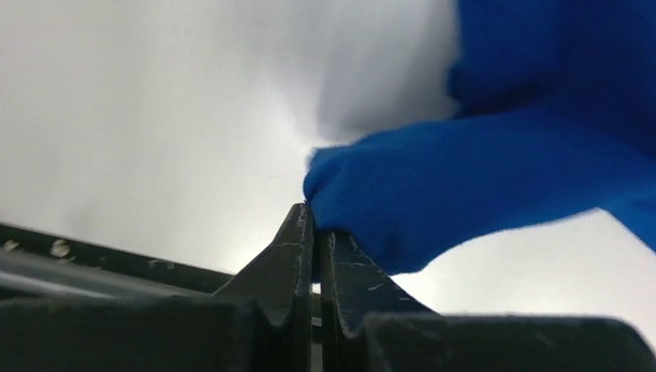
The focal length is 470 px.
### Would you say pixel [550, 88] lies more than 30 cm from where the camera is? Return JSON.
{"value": false}

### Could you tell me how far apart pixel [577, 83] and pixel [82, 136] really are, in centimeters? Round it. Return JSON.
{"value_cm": 23}

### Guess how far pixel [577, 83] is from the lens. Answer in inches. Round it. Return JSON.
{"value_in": 8}

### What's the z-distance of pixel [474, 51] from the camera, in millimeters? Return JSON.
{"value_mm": 197}

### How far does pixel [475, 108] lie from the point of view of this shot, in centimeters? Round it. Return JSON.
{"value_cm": 21}

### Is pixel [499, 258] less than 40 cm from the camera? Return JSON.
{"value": true}

